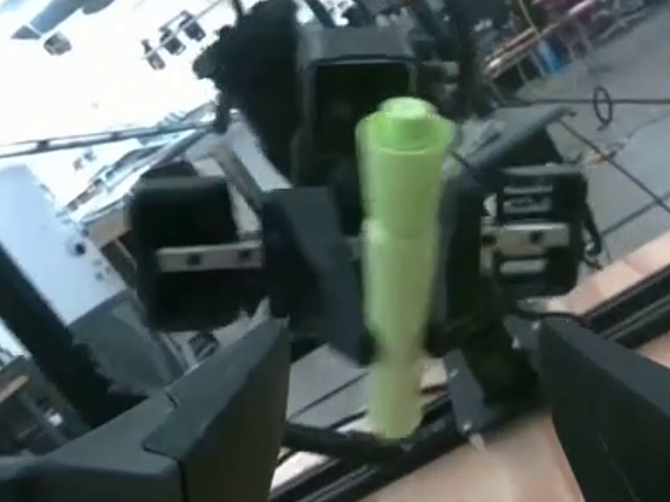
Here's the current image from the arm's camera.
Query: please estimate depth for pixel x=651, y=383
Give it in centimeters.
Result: 7.4 centimeters
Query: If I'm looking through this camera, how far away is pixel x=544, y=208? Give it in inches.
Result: 9.5 inches
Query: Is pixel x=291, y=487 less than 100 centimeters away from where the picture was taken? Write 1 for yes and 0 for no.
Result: 1
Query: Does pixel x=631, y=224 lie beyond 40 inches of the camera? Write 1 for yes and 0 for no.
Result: 1
